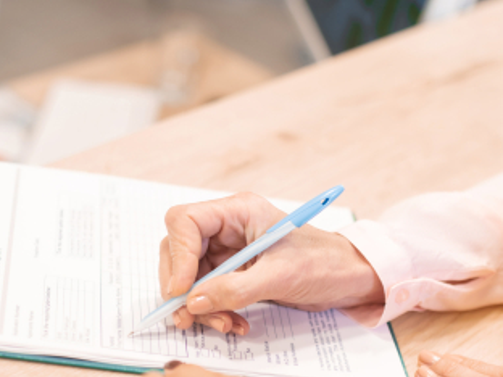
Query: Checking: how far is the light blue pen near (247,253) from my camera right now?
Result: 23.3 in
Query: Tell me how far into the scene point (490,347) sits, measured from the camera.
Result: 25.3 in
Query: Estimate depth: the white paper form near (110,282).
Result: 24.0 in
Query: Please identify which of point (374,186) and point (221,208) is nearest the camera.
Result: point (221,208)
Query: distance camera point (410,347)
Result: 24.8 in
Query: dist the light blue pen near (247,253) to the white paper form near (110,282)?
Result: 3.1 in
